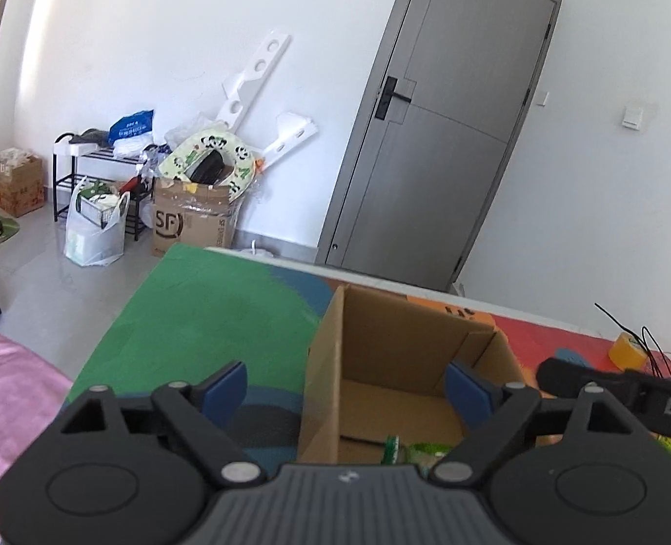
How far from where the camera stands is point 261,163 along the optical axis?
158.8 cm

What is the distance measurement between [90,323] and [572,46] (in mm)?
2562

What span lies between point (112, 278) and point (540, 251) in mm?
1956

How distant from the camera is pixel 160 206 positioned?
1568mm

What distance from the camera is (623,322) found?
2.942ft

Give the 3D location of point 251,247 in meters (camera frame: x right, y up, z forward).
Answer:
(-0.473, 0.143, 1.999)

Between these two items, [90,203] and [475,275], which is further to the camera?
[475,275]

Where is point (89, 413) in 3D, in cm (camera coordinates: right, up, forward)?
(-6.6, -3.7, 7.6)

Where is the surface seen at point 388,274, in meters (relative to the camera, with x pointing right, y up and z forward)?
(0.320, -0.014, 2.177)

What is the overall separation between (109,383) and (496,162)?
2064 millimetres

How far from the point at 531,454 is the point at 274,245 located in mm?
2034

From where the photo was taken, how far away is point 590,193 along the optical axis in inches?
45.38

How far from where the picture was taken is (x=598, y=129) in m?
1.120

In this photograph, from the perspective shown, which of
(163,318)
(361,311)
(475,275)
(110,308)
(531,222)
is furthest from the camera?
(475,275)

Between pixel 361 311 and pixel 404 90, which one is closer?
pixel 361 311

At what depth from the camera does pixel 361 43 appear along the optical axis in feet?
5.059

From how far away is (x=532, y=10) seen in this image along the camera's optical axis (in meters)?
1.397

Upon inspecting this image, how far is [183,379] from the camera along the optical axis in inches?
11.42

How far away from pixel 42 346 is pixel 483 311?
4.712 ft

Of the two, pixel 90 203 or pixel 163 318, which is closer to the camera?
pixel 163 318

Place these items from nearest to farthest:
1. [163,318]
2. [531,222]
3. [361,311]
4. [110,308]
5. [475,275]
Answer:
[361,311] → [163,318] → [110,308] → [531,222] → [475,275]

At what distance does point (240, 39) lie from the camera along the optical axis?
59.13 inches

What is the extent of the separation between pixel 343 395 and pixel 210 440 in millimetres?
261
